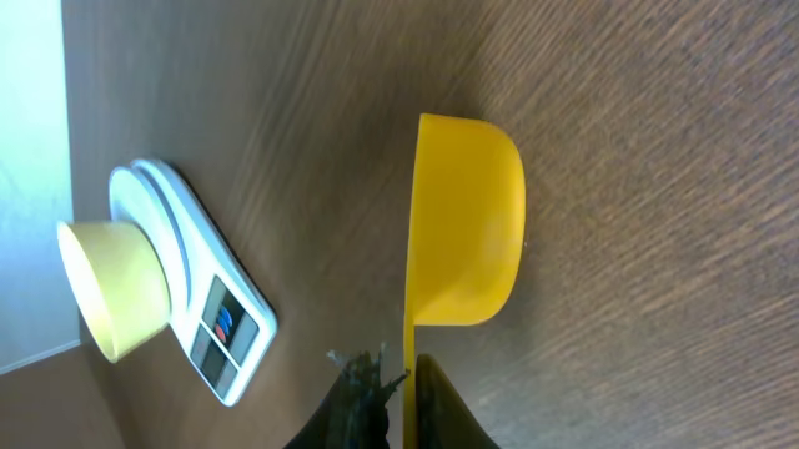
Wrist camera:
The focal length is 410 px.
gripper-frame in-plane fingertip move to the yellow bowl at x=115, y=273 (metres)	0.21 left, 0.08 down
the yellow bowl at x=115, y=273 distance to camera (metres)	0.29
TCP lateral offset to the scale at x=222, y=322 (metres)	0.14 left
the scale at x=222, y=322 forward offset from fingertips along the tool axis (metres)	0.18
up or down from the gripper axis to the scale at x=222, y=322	down
